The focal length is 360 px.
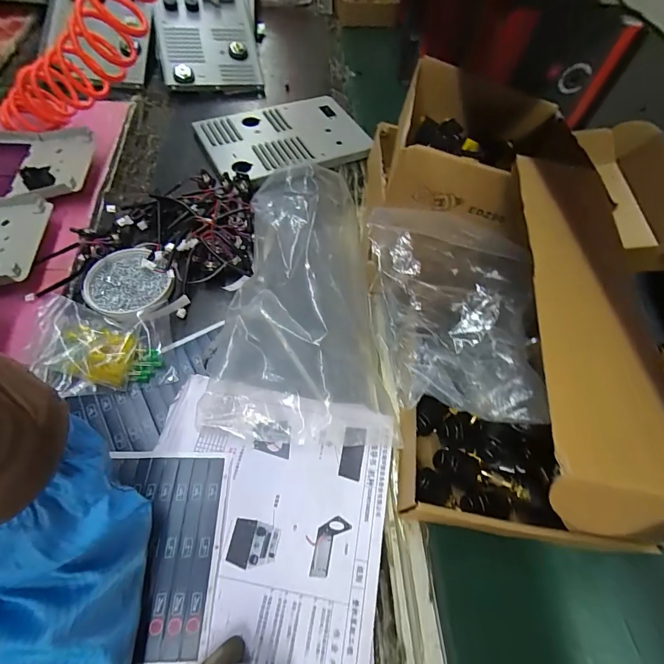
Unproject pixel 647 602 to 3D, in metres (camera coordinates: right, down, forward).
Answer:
(0.288, 0.247, 0.333)

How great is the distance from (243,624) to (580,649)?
28.0 cm

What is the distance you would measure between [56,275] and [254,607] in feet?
1.475

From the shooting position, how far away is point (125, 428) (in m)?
0.369

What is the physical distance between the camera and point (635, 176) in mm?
485

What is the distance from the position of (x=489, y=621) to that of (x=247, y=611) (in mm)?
209

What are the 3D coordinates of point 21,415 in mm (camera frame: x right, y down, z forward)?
(-175, 47, 206)

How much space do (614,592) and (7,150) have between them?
0.946 m

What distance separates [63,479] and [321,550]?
20.9cm

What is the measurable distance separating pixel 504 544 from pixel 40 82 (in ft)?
2.763

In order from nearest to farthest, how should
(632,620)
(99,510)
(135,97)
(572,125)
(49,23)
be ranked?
1. (99,510)
2. (632,620)
3. (572,125)
4. (135,97)
5. (49,23)

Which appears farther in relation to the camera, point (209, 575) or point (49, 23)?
point (49, 23)

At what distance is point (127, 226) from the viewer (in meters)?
0.486

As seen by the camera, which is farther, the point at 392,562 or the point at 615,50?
the point at 615,50

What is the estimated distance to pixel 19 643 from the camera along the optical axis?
22.3 cm

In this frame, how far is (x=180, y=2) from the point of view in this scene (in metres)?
0.802

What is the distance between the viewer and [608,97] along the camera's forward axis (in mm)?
447

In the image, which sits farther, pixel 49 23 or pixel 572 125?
pixel 49 23

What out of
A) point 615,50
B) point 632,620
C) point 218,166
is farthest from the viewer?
point 218,166

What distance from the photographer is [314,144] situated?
2.070ft

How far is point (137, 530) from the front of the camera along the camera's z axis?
0.285 m

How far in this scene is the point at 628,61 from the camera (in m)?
0.411

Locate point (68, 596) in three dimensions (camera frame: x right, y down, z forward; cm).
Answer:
(-17.4, 17.4, 24.1)
